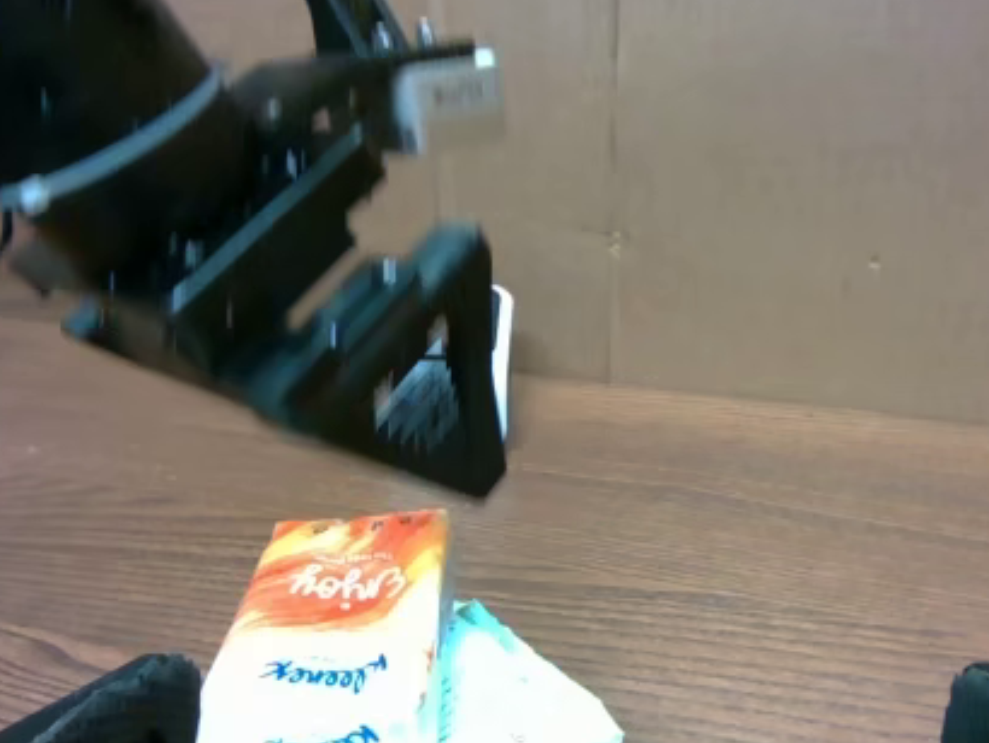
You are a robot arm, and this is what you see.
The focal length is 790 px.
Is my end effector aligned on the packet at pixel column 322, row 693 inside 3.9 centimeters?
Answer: Nope.
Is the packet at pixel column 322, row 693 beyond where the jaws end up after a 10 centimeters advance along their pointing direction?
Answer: Nope.
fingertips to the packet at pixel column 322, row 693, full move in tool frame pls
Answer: 5.8 centimeters left, 6.1 centimeters down and 6.3 centimeters forward.
